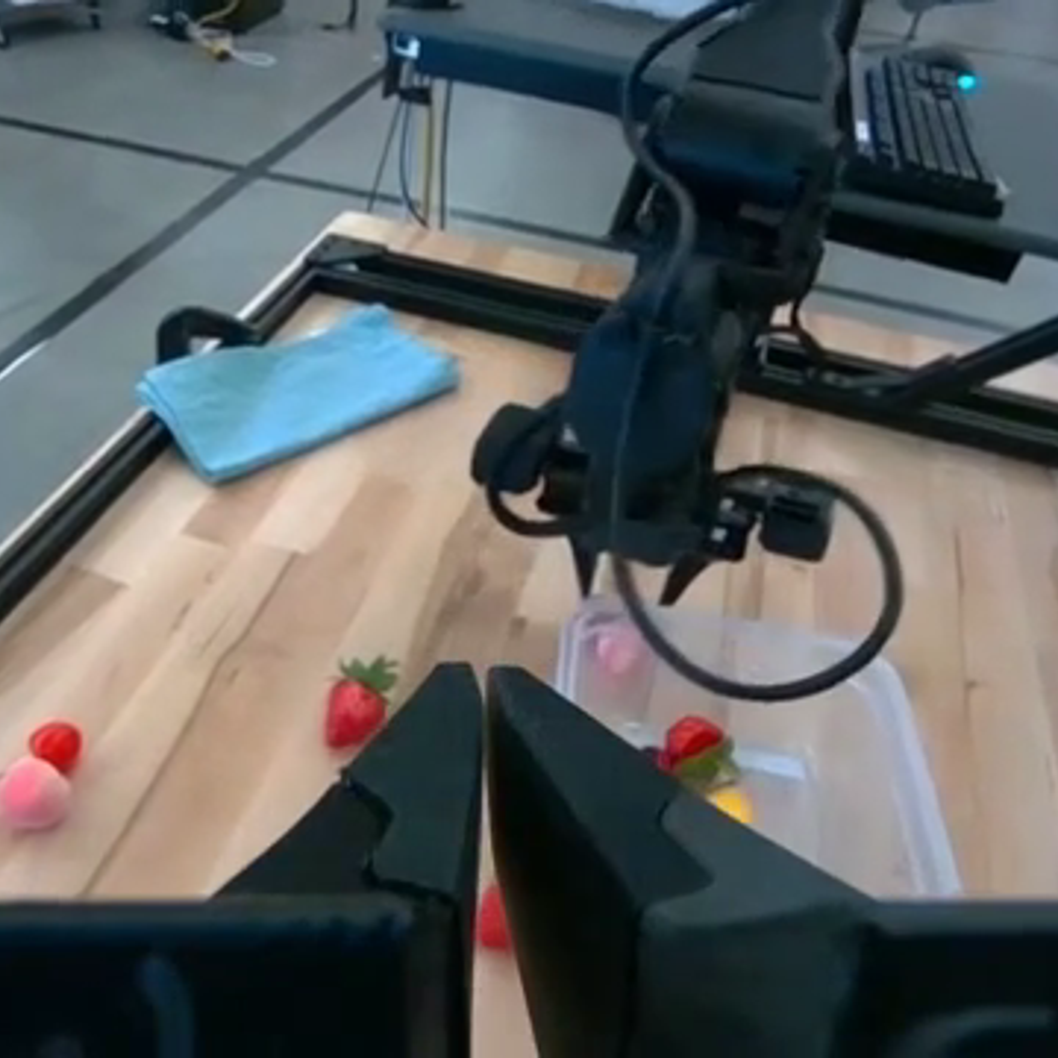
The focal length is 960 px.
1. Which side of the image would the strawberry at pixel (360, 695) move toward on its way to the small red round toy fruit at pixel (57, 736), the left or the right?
left
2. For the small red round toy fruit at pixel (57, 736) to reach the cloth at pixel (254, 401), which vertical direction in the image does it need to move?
up
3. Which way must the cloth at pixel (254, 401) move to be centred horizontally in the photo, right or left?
right
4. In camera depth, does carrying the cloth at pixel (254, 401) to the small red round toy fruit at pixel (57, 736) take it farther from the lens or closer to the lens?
closer
